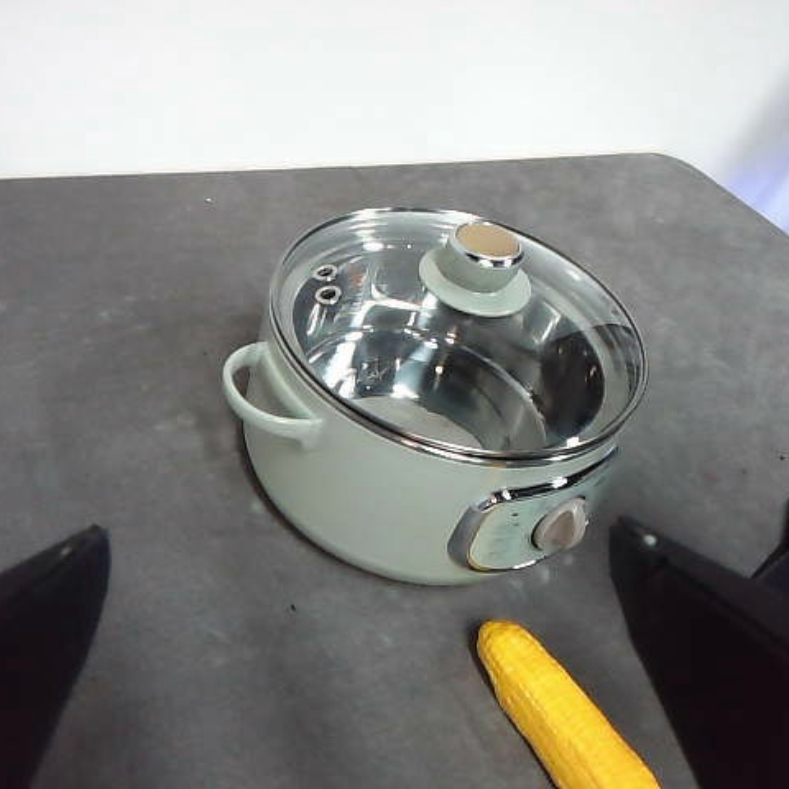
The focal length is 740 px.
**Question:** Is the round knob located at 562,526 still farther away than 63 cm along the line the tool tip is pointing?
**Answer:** no

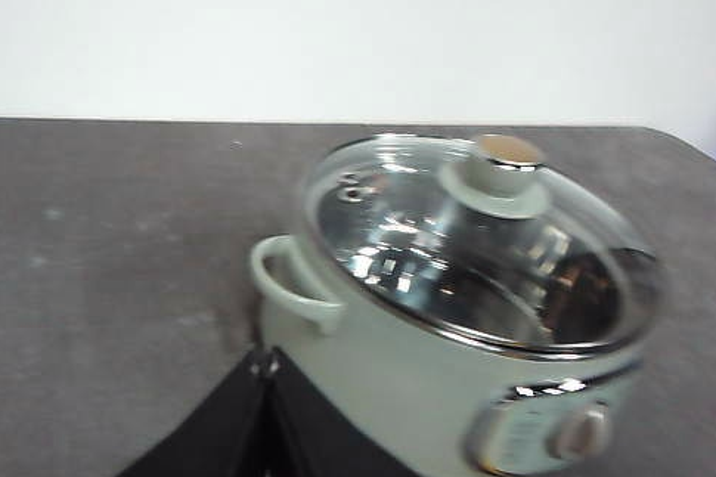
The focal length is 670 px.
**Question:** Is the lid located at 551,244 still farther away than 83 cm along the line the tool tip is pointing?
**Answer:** no

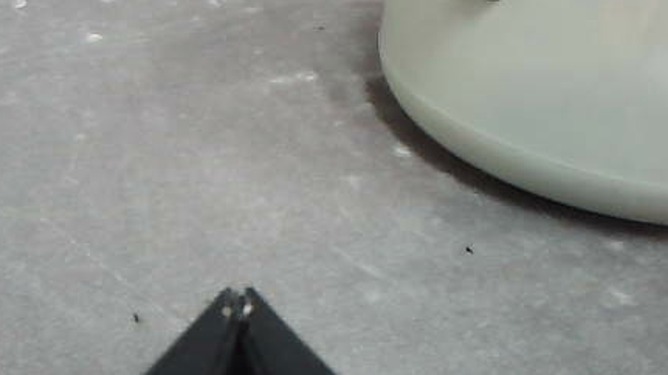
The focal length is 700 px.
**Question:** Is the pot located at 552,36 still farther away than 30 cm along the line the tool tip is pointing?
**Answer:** no

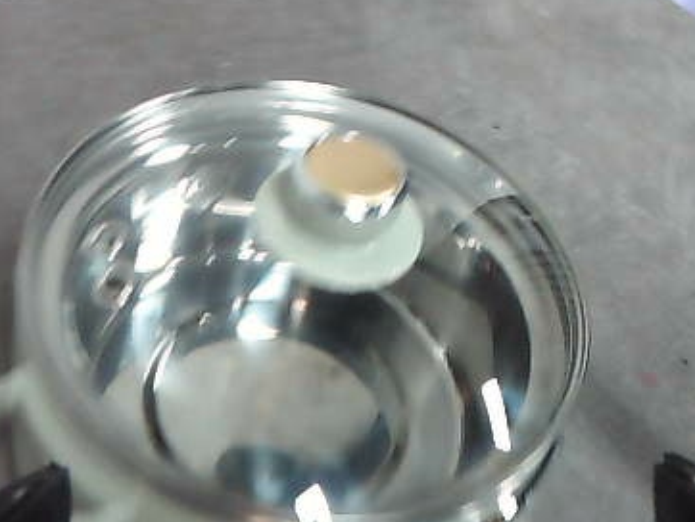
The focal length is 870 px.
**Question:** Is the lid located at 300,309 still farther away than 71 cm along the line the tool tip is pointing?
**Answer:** no

